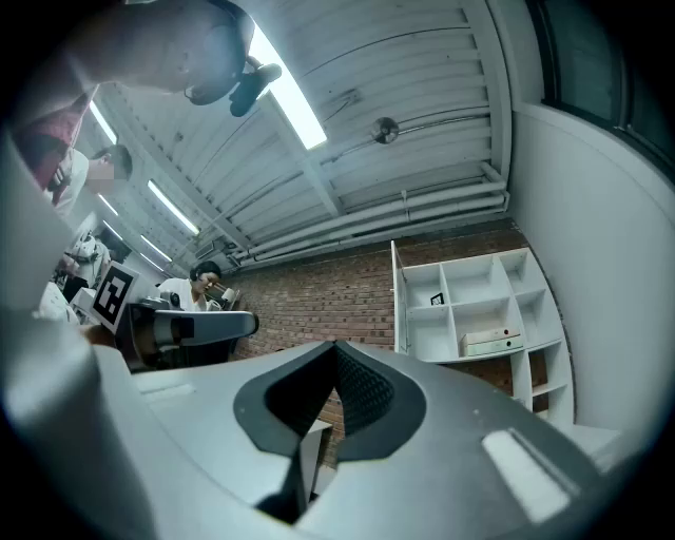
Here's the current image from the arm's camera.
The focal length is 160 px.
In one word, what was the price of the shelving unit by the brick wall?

Unknown

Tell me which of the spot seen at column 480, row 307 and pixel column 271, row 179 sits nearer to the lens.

spot seen at column 480, row 307

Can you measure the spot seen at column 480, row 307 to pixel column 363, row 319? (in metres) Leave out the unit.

0.91

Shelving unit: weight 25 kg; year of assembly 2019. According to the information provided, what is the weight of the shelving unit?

25 kg

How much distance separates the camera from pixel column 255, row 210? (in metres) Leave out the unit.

2.12

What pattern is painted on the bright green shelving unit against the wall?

The shelving unit is white, not green.

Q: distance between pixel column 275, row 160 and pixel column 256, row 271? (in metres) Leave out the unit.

1.90

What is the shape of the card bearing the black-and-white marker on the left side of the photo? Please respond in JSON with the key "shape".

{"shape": "square"}

